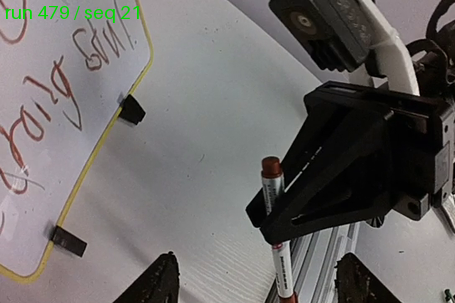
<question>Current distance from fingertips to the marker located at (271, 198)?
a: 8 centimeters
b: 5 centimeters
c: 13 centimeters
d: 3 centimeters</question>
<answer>b</answer>
